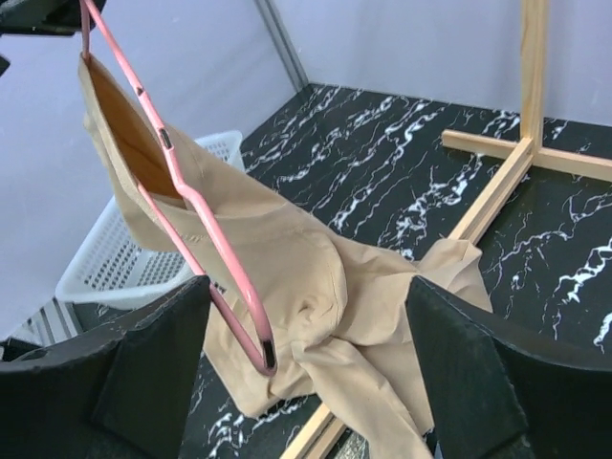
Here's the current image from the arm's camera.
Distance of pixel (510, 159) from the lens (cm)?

About 48.5 cm.

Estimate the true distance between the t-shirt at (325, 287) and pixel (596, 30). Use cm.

About 45.2 cm.

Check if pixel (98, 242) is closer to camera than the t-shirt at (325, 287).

No.

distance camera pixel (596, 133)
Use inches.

About 20.3 in.

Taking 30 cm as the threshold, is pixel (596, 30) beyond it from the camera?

Yes.

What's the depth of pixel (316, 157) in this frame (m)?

About 0.730 m.

